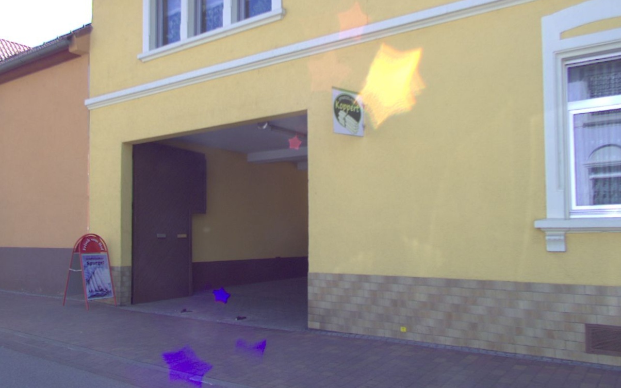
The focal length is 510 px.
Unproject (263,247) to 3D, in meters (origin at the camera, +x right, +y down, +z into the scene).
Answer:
(-1.38, 1.51, 14.77)

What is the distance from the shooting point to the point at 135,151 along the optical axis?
10.5 m

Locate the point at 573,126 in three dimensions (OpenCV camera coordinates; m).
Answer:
(2.98, -0.74, 6.29)

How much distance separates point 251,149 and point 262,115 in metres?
5.64

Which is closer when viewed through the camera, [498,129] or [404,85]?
[498,129]

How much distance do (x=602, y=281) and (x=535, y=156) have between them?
1496 mm

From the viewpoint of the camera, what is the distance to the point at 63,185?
36.2ft

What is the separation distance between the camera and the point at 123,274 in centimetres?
994

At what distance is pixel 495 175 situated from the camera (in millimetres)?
6503

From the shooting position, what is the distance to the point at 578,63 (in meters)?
6.58

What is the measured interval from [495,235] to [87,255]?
23.7 feet

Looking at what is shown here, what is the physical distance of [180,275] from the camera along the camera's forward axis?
11439mm

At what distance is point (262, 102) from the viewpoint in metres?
8.31

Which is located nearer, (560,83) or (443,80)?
(560,83)

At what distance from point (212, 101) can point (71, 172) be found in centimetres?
420

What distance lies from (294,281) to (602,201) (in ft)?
31.1

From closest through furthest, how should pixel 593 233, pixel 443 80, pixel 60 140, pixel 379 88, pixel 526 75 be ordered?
pixel 593 233 → pixel 526 75 → pixel 443 80 → pixel 379 88 → pixel 60 140

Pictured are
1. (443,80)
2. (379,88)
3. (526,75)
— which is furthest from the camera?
(379,88)

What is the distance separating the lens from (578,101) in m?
6.32

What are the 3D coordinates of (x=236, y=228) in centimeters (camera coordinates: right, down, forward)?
(-203, 91, 1382)

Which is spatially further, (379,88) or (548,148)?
(379,88)

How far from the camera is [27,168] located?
11.9m

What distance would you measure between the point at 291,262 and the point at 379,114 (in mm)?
9166
